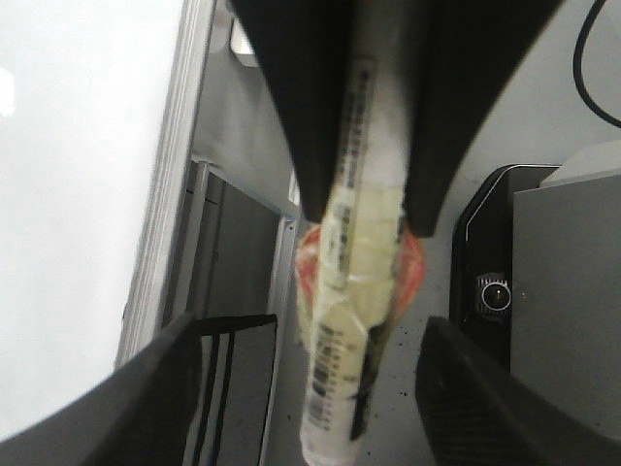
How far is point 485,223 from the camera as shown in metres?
0.925

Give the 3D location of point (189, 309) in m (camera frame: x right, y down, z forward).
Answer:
(-0.107, 0.084, 0.421)

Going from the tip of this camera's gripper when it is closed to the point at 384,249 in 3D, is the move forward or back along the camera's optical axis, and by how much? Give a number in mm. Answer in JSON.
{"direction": "back", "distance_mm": 26}

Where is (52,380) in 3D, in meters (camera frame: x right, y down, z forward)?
(-0.131, 0.085, 0.246)

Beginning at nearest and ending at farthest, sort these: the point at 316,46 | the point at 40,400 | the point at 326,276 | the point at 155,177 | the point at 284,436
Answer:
the point at 316,46 < the point at 326,276 < the point at 40,400 < the point at 155,177 < the point at 284,436

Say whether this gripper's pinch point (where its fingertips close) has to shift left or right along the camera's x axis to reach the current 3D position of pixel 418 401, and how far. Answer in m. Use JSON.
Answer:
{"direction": "right", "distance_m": 0.025}

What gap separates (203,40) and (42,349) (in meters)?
0.201

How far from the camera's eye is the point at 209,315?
1.523ft

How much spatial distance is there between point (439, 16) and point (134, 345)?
25.5 centimetres

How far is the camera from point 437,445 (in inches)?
3.89

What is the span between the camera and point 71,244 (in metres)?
0.254

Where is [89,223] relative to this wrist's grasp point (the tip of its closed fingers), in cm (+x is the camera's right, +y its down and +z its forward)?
(-11.9, -2.8, 14.4)

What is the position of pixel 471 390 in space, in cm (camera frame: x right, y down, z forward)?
(2.8, 3.1, 8.4)

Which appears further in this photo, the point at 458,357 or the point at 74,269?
the point at 74,269

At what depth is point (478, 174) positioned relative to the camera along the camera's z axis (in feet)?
3.533

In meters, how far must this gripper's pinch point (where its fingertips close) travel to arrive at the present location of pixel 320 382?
0.014

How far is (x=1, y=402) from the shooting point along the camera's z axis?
0.231m

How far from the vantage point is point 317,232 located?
98 millimetres

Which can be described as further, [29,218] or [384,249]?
[29,218]

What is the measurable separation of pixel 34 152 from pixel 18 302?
75mm

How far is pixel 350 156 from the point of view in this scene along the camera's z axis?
8.5 cm

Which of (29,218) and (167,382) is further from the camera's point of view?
(29,218)

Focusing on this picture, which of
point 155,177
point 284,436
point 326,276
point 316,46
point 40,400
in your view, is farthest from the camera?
point 284,436

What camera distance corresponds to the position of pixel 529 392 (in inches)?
3.22

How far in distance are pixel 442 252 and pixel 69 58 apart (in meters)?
0.921

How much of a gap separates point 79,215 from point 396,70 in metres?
0.228

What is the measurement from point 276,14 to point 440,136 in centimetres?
3.2
